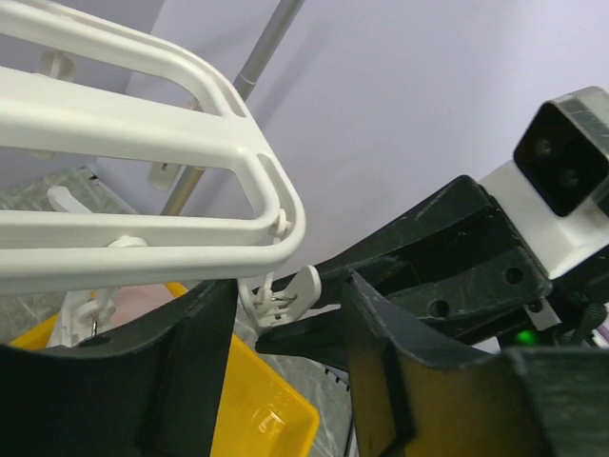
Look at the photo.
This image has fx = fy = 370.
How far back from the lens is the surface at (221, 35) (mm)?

574 mm

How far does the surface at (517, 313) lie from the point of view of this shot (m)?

0.174 m

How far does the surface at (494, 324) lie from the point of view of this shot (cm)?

17.5 cm

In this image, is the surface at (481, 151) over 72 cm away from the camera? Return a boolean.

false

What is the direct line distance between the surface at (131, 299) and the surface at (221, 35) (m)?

0.418 m

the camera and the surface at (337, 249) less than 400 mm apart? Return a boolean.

false

